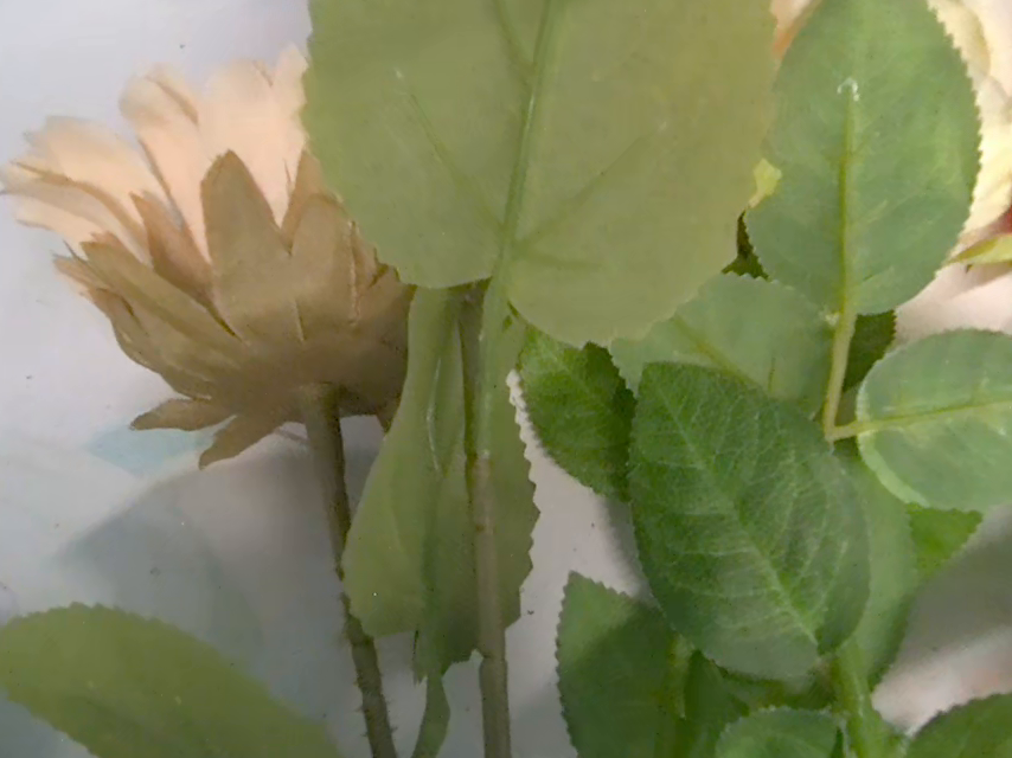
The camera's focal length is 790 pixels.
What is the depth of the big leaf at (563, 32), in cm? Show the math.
True size ~ 6.5 cm
Edges: (313, 32), (772, 32)
Apparent size = 772 - 313 = 459 px
Depth = focal length * true size / apparent size = 790 * 6.5 / 459 = 11.2 cm
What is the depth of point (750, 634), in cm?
14.0
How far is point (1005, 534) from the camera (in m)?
0.16
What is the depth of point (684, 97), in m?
0.12
